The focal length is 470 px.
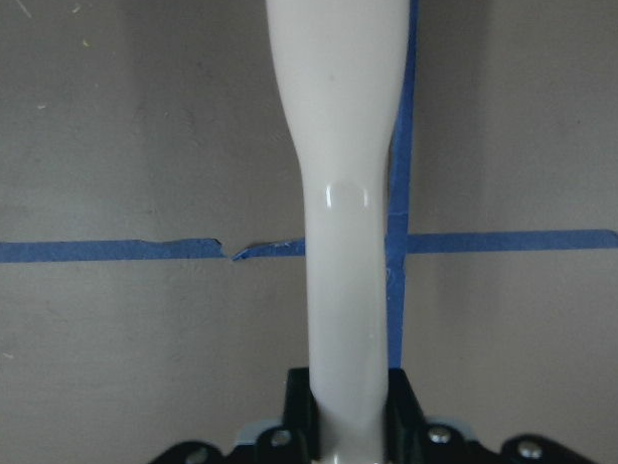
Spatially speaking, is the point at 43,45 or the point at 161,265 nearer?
the point at 43,45

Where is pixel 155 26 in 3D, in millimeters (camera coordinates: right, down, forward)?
(-63, -84, 191)

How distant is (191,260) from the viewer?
0.224m

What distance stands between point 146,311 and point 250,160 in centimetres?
9.3

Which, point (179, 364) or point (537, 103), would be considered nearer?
point (537, 103)

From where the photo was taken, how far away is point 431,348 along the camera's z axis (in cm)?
24.2

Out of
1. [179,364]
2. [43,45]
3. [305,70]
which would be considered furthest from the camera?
[179,364]

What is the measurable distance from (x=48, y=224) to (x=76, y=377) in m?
0.084

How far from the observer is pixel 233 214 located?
217 millimetres

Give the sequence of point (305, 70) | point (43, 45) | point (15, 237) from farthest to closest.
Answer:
point (15, 237) → point (43, 45) → point (305, 70)

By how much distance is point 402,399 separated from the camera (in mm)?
135

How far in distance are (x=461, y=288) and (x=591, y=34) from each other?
0.125 m

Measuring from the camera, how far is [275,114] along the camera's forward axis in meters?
0.203

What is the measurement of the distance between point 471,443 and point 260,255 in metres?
0.134

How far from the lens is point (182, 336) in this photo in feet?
0.777

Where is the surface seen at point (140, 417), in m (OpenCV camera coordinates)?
(-0.091, 0.100, 0.252)

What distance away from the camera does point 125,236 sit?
0.720 feet

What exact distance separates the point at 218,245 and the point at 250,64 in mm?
83

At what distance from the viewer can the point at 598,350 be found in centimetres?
24.4

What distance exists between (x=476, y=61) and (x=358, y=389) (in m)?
0.146

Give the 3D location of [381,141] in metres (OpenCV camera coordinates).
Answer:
(0.020, -0.025, 0.129)

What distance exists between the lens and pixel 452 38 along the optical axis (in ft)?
0.638

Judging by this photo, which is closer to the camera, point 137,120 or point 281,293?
point 137,120
